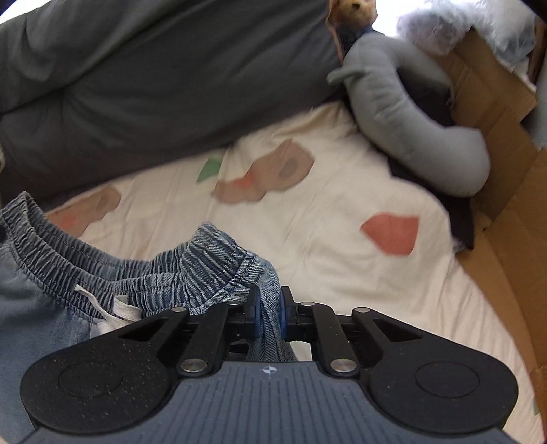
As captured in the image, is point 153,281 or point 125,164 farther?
point 125,164

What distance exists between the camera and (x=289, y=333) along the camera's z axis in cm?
9.2

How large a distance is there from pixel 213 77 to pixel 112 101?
0.525 feet

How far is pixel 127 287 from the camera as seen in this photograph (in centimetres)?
16.1

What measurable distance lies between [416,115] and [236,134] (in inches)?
10.32

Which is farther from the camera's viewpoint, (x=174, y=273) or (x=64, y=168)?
(x=64, y=168)

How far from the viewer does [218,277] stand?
15.0 cm

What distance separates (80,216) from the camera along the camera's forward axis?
317 millimetres

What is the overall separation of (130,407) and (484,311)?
14.94 inches

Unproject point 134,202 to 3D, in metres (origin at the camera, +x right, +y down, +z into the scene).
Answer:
(-0.205, -0.044, 0.327)

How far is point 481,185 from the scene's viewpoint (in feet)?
0.933

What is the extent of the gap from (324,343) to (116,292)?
163 mm

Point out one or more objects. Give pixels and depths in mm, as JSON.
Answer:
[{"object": "bear sheet", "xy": [325, 222], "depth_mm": 289}]

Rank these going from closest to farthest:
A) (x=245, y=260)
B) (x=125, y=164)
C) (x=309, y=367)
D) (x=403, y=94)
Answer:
(x=309, y=367), (x=245, y=260), (x=403, y=94), (x=125, y=164)

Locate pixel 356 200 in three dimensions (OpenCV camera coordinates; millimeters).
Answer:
(96, -38, 289)

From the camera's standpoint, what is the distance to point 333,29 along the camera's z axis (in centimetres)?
29.8

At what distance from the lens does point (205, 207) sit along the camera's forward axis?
1.034 feet

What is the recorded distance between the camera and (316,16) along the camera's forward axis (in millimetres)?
260
